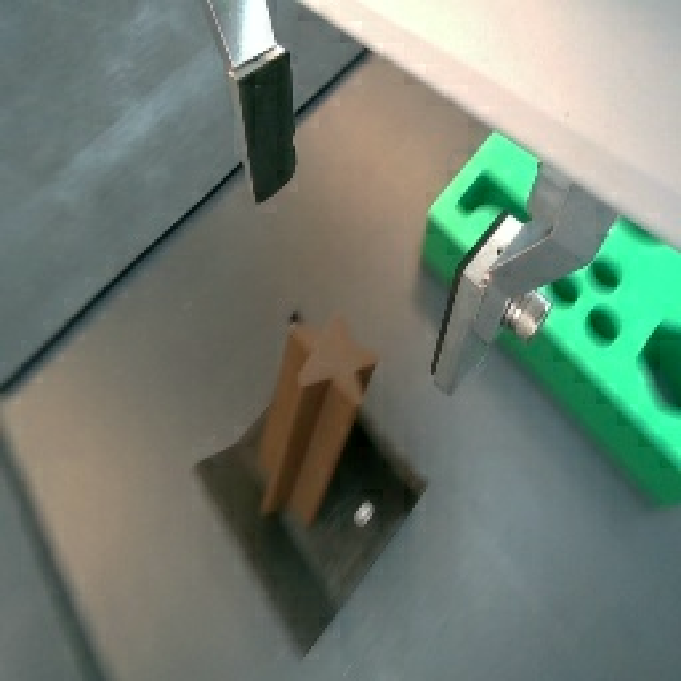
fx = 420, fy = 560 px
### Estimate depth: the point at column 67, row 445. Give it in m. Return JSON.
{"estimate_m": 0.341}

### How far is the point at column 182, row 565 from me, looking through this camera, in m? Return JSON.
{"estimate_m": 0.306}

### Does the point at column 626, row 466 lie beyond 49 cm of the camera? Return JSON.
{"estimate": false}

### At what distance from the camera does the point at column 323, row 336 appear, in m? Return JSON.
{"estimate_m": 0.241}

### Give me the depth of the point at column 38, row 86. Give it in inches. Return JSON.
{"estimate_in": 13.3}

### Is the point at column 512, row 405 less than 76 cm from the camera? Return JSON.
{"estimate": true}

